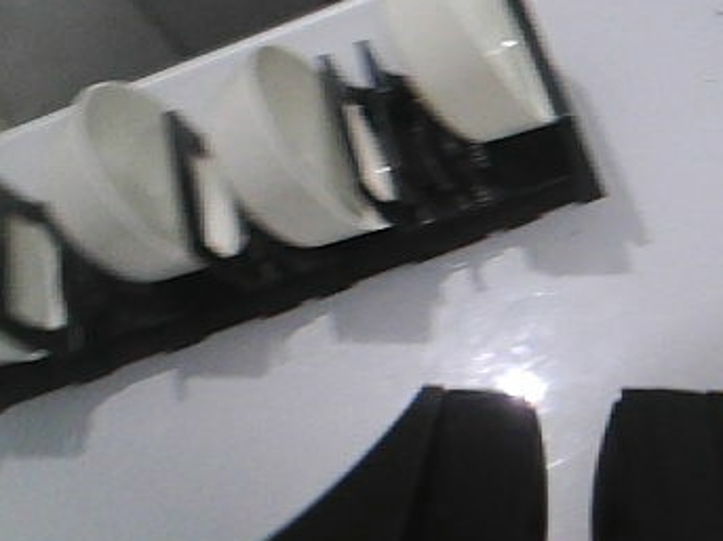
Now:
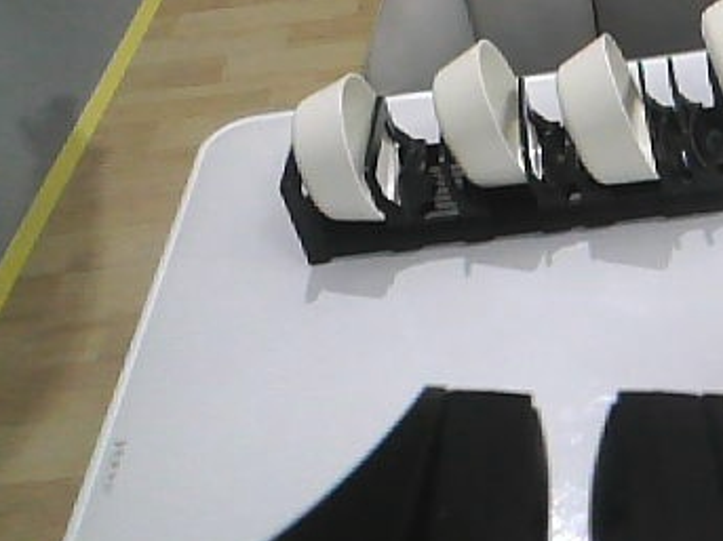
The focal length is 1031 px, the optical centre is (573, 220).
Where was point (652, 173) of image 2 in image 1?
[368, 225]
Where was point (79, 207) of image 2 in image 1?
out of view
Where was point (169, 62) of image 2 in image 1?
out of view
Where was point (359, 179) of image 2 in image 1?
out of view
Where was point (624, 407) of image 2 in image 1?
on the gripper
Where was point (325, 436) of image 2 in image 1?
out of view
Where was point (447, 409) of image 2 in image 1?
on the gripper
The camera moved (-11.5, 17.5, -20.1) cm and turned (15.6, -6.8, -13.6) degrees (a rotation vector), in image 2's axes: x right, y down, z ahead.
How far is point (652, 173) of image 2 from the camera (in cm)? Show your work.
Same point in image 1: (368, 225)
Lens distortion: small
Corrected for the turn = (368, 225) rotated by (-15.6, 6.8, 13.6) degrees = (459, 473)
Shift in y = 473 - 173 = 300 px
Pixels from centre = 473 - 220 = 253 px
Depth = (focal length * move down - pixels from centre * move ahead) / shift = (1031 * 17.5 - 253 * (-20.1)) / 300 = (18042.5 - (-5085.3)) / 300 = 23127.8 / 300 = 77.1 cm
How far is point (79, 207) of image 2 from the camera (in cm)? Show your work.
Same point in image 1: out of view, so can't triangulate
Depth: about 222.9 cm
